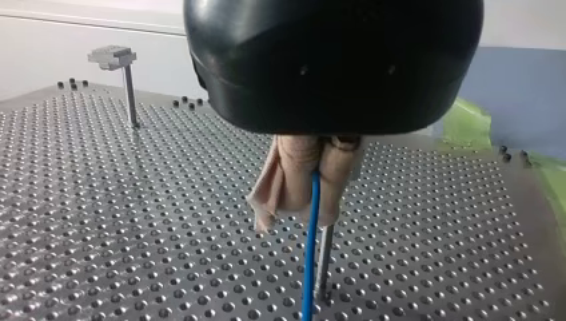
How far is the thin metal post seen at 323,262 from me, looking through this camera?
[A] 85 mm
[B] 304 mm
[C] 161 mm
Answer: B
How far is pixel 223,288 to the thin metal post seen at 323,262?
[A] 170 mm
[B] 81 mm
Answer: B
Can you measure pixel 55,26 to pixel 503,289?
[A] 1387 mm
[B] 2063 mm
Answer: A
